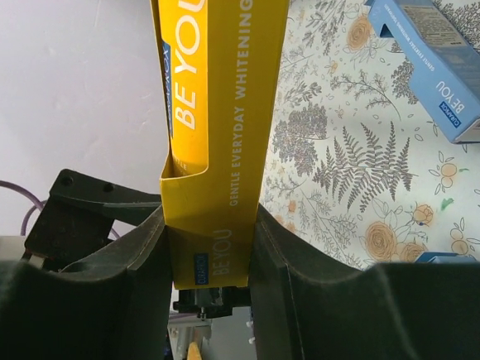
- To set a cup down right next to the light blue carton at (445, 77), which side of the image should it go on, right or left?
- Right.
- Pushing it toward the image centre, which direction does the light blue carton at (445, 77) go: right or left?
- Left.
